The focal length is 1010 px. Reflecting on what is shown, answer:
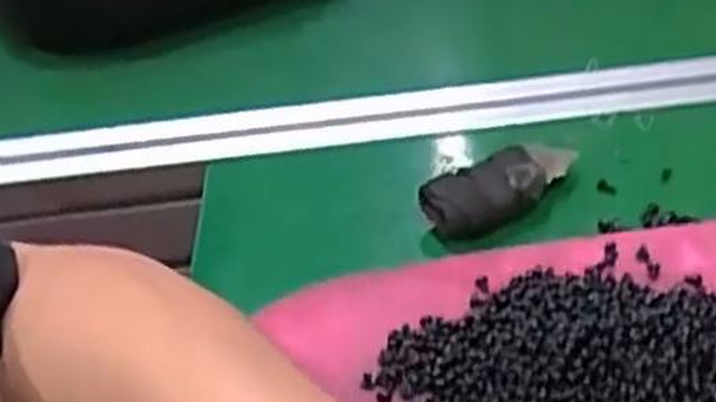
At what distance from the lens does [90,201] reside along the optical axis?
1.681ft

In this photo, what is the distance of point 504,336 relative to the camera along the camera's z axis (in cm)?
34.0

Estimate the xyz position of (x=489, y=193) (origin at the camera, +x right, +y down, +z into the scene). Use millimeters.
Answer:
(55, -3, 416)

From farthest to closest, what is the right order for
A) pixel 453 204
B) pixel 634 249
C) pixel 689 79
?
pixel 689 79, pixel 453 204, pixel 634 249

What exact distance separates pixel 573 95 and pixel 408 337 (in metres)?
0.188

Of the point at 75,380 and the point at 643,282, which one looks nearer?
the point at 75,380

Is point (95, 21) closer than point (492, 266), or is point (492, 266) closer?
point (492, 266)

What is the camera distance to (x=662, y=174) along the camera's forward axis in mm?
423

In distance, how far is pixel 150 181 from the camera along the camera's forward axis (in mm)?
495

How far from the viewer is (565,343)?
32.4 cm

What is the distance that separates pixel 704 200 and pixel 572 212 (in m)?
0.059

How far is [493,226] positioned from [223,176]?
5.42 inches

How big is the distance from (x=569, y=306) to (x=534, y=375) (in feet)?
0.117

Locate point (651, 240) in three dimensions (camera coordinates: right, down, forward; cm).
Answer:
(11.2, 1.5, 37.8)

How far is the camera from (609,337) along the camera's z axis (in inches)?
12.64

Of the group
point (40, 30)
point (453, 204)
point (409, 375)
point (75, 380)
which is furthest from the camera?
point (40, 30)

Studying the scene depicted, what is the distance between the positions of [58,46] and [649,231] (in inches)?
15.12

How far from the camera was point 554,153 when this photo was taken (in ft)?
1.425

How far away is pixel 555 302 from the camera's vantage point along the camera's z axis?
1.145ft

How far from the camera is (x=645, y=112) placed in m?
0.471

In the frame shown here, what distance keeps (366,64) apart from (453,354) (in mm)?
302

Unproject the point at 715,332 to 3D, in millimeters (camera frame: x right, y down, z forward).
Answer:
(116, 43, 320)
